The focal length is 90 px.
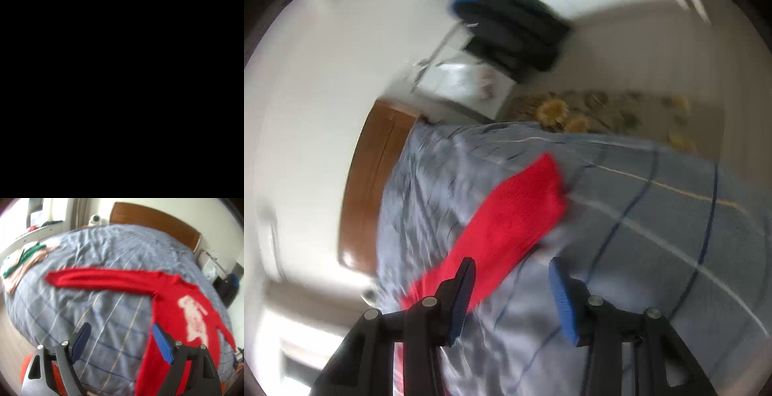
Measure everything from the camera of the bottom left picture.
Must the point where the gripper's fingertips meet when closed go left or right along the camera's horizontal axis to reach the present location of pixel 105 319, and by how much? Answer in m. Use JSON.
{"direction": "left", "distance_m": 0.033}

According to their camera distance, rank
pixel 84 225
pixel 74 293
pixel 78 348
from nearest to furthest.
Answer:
pixel 78 348 → pixel 74 293 → pixel 84 225

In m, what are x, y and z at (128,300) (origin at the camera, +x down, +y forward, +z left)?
(0.004, 0.242, -0.019)

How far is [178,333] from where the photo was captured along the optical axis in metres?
0.198

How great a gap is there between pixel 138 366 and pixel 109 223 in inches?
85.26

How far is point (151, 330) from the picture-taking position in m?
0.197

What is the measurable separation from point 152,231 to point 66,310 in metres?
1.525

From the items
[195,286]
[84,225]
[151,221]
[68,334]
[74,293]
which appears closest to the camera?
[68,334]

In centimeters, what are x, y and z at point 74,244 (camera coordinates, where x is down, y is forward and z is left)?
(-30.8, 41.6, 27.0)

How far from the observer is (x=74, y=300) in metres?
0.207

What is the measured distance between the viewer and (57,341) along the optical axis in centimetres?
13.8

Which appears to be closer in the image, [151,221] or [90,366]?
[90,366]

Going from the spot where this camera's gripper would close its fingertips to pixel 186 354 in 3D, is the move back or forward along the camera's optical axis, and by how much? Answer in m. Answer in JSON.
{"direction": "back", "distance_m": 0.078}

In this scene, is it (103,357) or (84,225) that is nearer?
(103,357)

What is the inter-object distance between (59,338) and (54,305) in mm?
83

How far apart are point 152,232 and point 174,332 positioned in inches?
57.67

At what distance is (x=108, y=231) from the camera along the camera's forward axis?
80.5cm

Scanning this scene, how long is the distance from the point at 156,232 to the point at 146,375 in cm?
160.0

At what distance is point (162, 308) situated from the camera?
23.9 cm

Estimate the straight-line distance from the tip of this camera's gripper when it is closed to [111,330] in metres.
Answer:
0.065

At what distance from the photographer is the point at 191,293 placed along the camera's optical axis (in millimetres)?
349

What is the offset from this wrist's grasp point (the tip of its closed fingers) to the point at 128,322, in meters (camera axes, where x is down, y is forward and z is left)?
(0.018, 0.072, -0.015)

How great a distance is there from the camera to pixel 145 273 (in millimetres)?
337

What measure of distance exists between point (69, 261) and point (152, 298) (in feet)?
1.076

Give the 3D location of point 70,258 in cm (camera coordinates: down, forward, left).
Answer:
(-16.3, 31.4, 21.0)

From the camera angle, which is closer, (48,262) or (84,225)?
(48,262)

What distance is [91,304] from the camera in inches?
8.32
